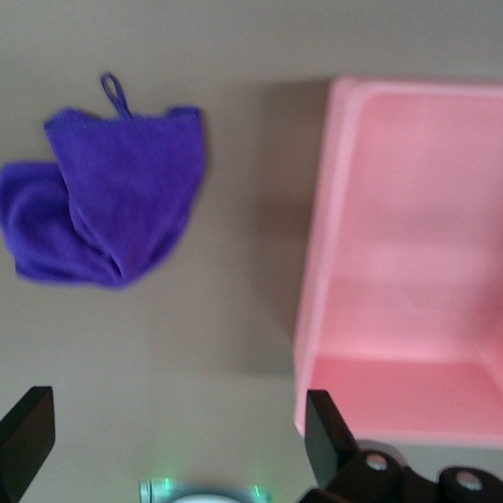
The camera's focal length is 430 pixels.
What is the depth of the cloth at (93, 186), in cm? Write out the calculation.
True size ≈ 15.5 cm
Edges: (29, 161), (187, 223)
Apparent size = √((187 - 29)² + (223 - 161)²) = 170 px
Depth = focal length × true size / apparent size = 430 × 15.5 / 170 = 39.2 cm
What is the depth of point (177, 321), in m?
0.472
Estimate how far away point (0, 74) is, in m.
0.350
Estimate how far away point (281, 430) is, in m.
0.555
